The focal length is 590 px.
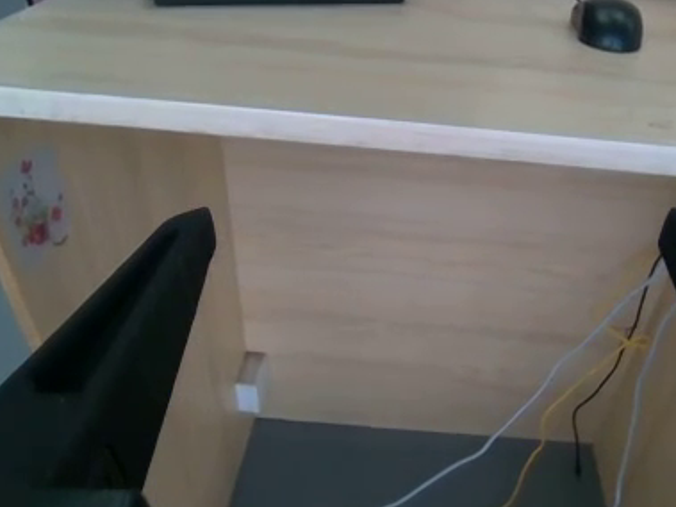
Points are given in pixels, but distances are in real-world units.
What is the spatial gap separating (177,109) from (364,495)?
942mm

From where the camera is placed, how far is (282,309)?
3.439 ft

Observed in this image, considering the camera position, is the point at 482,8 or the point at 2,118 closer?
the point at 2,118

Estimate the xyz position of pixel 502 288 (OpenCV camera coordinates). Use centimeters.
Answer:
(27.4, 6.0, 95.4)

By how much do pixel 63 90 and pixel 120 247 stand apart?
26.2cm

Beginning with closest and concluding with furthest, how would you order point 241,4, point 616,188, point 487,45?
1. point 487,45
2. point 241,4
3. point 616,188

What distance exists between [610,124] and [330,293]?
27.95 inches

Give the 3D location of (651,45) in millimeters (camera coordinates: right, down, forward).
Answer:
(256, -170, 449)

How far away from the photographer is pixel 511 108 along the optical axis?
1.154 feet

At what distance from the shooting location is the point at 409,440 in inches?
45.93

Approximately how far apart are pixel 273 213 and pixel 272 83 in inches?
21.60

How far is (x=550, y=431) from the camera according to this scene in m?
1.139

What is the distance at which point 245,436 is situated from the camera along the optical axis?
116.7cm

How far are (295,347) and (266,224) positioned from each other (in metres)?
0.288

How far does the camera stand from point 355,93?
14.16 inches

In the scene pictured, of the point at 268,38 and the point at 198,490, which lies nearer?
the point at 268,38

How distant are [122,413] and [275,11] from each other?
0.447m

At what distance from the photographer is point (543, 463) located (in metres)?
1.119

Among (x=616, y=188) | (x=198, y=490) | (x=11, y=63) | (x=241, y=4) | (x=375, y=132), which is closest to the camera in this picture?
(x=375, y=132)

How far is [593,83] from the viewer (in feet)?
1.261

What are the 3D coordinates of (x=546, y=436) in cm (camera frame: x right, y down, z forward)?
(42.6, 37.5, 115.2)

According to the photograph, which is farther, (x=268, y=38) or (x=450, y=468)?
(x=450, y=468)

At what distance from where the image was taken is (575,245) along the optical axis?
881 millimetres
